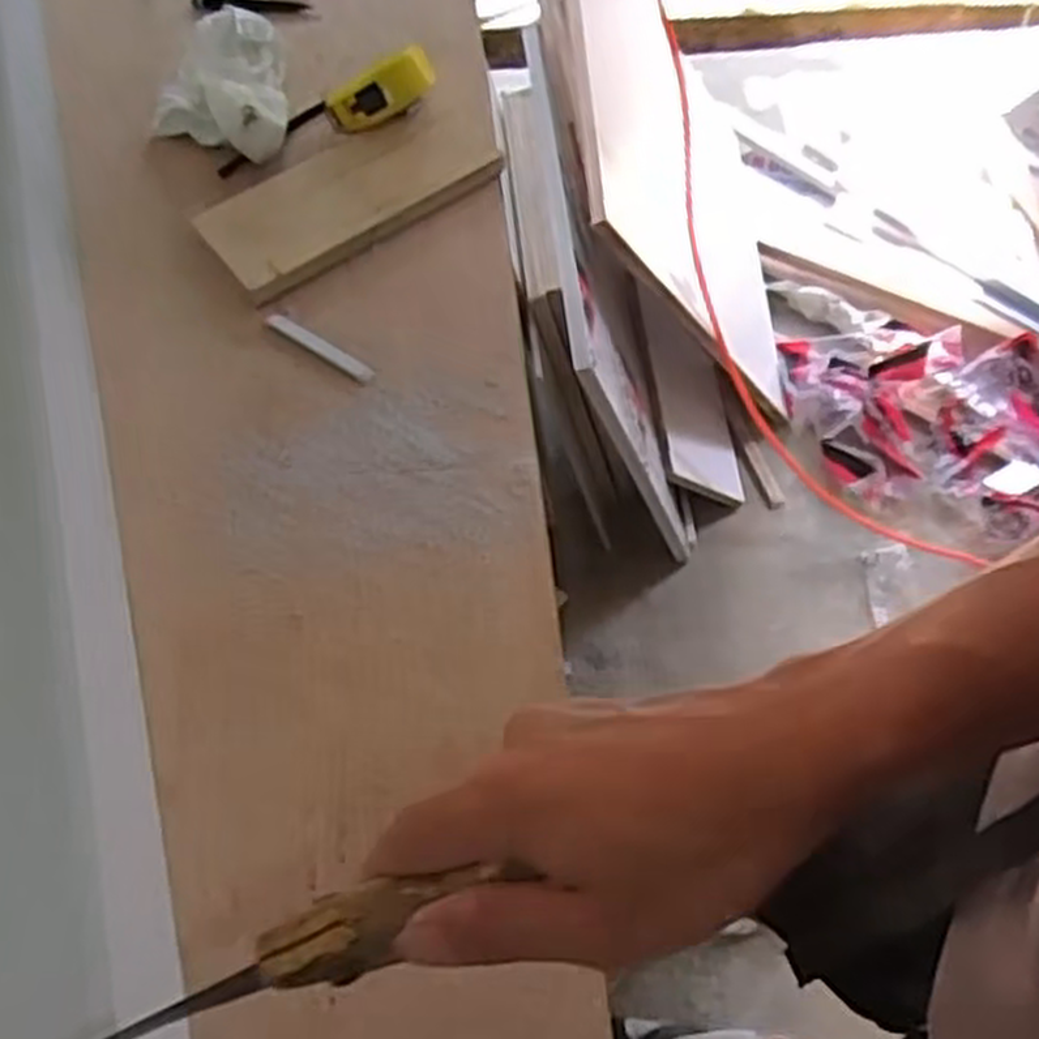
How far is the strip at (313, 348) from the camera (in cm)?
64.4
